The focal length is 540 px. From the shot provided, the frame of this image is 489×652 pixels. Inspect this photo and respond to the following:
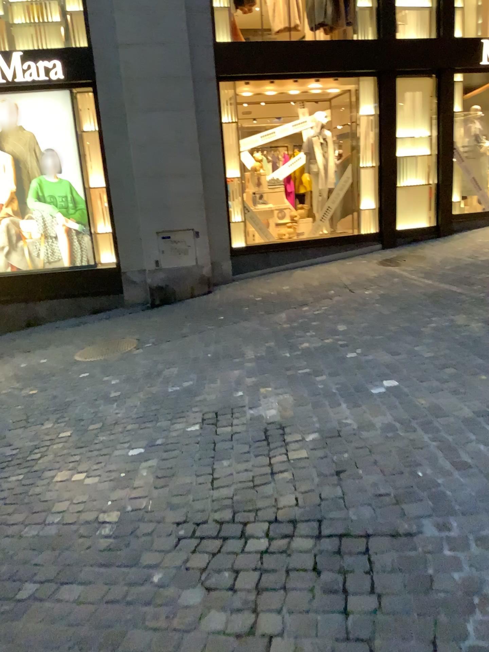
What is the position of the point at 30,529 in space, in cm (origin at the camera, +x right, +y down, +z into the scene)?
(-101, 100, 257)

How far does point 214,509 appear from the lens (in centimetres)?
248

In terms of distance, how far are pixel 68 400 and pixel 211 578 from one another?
2866mm

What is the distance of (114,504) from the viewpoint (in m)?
2.67

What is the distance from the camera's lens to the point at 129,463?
3096mm

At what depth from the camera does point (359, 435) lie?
2.96 metres

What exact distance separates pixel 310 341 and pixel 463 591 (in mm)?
3262

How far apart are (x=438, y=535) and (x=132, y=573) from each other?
1.19m

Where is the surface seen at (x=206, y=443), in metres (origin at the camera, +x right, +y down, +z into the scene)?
(-0.22, 0.74, 3.19)

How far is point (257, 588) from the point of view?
1919 mm

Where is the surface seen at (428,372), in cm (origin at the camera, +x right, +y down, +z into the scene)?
(126, 36, 369)

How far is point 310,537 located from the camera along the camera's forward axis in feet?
7.09

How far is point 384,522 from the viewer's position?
217cm

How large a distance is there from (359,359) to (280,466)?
66.7 inches

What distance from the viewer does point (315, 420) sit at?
3.26 meters

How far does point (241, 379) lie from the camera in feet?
13.9

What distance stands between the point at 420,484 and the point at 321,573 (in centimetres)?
70

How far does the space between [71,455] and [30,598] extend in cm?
134
